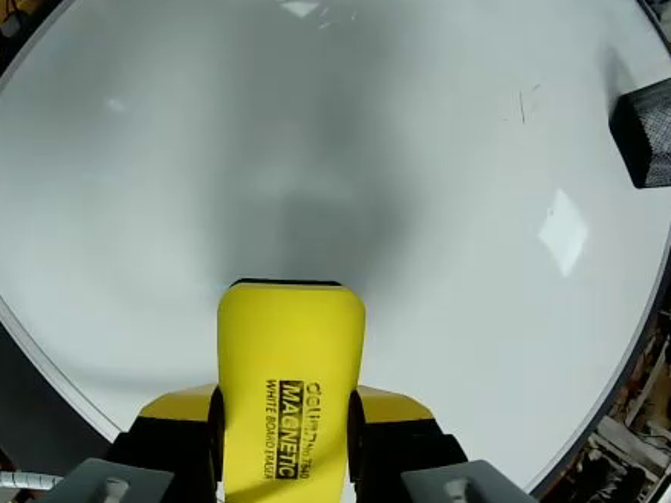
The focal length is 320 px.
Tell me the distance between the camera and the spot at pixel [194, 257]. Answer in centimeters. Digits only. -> 15.2
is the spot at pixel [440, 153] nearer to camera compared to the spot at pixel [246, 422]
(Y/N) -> N
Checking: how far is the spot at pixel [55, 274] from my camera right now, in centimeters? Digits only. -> 13.9
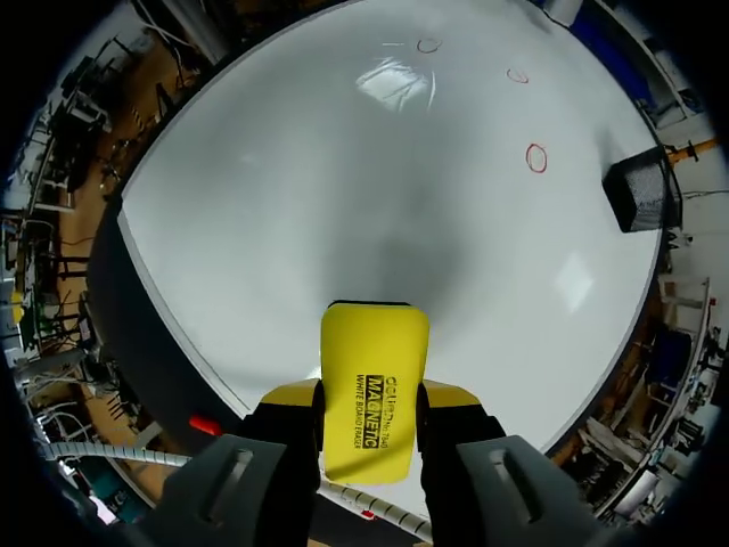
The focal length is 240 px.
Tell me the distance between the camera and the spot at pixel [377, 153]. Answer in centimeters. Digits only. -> 16.3
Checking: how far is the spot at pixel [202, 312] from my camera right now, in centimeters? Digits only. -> 16.7
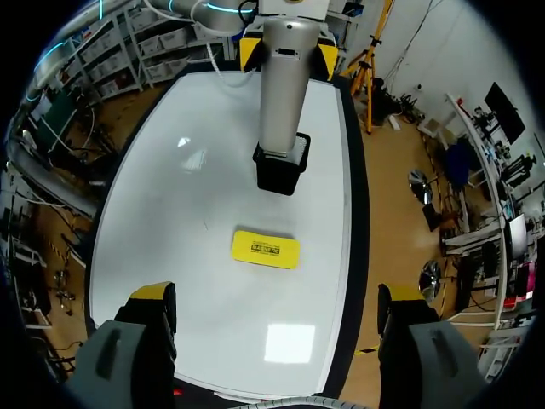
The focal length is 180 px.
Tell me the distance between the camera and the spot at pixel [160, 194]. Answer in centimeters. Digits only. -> 32.7
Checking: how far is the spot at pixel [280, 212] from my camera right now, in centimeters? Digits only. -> 33.3
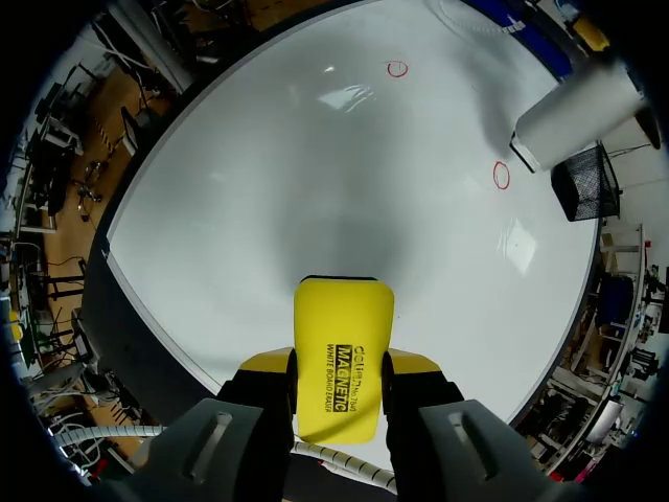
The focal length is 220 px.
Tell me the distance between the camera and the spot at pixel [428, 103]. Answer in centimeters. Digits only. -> 17.3
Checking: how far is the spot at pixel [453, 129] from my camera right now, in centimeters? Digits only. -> 17.4
